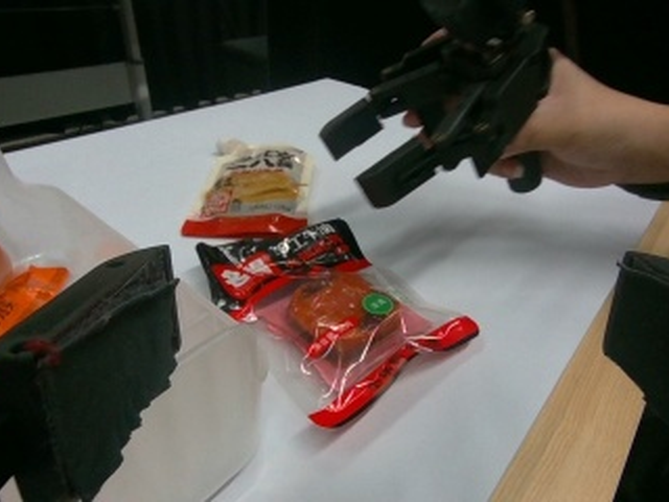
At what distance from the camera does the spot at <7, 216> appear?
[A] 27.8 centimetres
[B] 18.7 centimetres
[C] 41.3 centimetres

[A] 27.8 centimetres

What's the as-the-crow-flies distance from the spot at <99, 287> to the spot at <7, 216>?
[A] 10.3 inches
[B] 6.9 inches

[A] 10.3 inches

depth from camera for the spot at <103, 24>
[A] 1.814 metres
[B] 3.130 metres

[A] 1.814 metres

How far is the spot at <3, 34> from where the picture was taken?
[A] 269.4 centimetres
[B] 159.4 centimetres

[B] 159.4 centimetres

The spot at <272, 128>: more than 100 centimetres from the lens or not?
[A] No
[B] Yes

[A] No

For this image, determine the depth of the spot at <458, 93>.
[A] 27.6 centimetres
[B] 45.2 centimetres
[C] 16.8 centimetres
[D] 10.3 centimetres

[A] 27.6 centimetres

